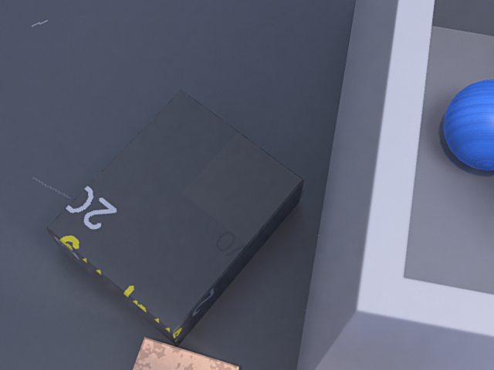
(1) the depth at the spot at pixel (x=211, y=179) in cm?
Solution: around 31 cm
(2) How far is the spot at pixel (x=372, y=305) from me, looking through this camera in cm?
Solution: around 15 cm
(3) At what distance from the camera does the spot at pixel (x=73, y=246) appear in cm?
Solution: around 30 cm
